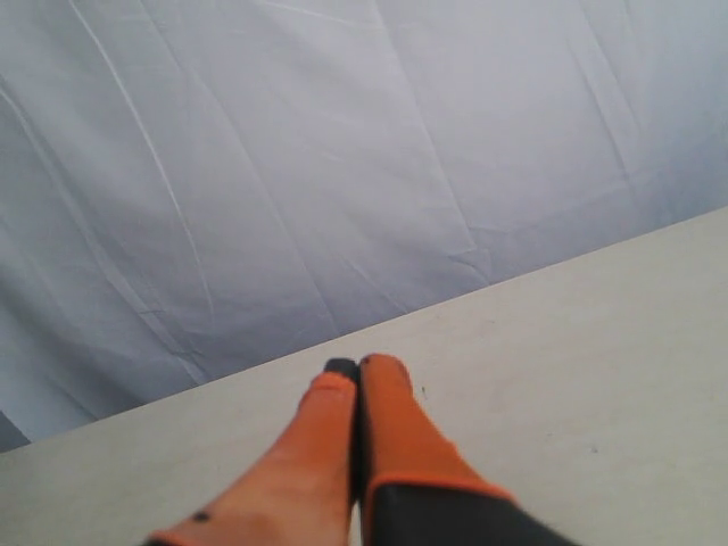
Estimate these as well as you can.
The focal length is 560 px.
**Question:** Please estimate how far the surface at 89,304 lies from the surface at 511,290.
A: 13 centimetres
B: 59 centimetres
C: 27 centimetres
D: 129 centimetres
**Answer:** B

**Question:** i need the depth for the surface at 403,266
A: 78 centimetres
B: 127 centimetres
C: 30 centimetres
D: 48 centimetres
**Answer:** A

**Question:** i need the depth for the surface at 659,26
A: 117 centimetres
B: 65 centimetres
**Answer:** B

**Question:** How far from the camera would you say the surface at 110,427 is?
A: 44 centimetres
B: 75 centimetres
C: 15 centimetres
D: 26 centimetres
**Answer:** B

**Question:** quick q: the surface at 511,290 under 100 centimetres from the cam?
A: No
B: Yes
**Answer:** B

